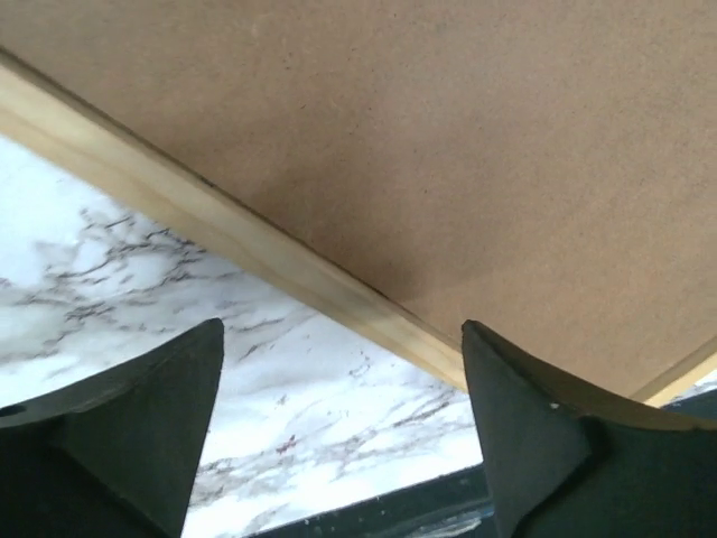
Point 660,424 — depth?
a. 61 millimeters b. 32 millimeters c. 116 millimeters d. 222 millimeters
a
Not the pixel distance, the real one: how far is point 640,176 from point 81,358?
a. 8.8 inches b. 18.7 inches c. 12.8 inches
a
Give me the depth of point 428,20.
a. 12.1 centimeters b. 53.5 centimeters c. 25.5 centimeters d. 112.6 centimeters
a
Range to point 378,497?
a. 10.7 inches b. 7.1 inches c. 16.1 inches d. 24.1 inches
a
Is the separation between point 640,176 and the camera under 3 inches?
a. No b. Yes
a
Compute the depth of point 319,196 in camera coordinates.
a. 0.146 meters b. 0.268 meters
a
